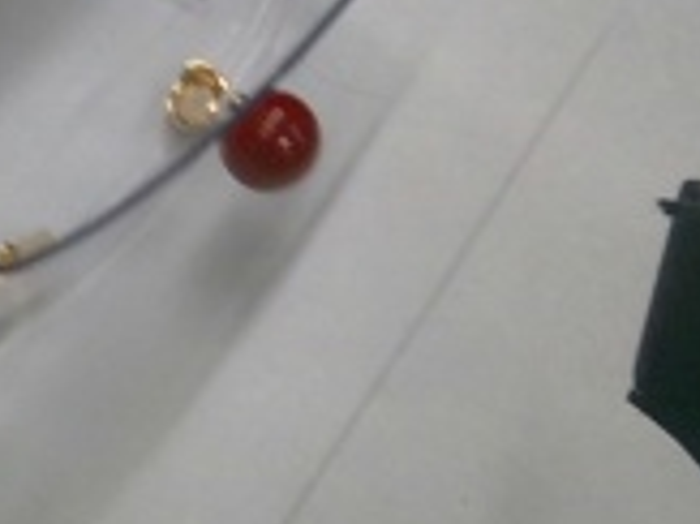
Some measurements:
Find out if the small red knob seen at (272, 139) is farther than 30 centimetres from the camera nope
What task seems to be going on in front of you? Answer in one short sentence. The task isn't clear from this view, but it may involve handling the thin cord or the items beside it.
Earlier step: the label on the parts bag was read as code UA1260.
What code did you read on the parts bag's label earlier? UA1260
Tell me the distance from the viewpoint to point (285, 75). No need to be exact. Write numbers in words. twenty centimetres
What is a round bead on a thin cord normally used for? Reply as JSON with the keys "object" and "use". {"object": "round bead on a thin cord", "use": "decoration, such as in jewellery"}
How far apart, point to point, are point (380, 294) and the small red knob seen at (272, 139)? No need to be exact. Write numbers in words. five centimetres
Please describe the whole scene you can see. A thin, dark, curved cord or wire crosses the upper left, with a shiny red ball and a small gold-coloured piece beside it. The background is a pale, whitish surface with faint lines and soft shadows. A dark object with an angular outline is partly visible at the right edge, and the picture is somewhat blurry.
